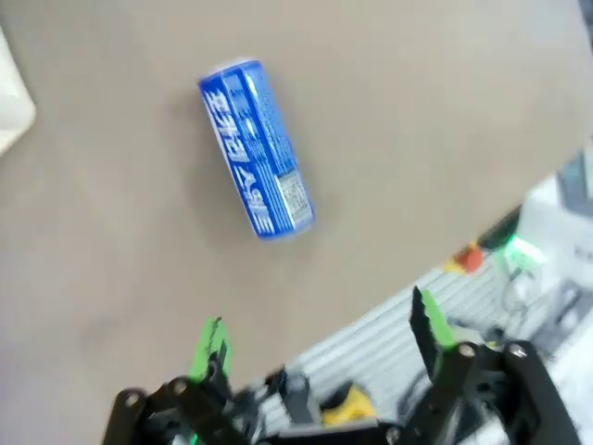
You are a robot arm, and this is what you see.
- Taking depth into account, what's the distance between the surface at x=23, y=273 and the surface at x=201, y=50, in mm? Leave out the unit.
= 268
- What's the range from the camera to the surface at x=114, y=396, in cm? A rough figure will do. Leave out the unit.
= 30
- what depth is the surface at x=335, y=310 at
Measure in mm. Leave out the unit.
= 345
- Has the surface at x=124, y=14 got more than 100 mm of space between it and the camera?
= yes
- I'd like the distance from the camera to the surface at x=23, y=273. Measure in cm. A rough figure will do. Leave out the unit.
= 25
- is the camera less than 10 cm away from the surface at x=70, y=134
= no
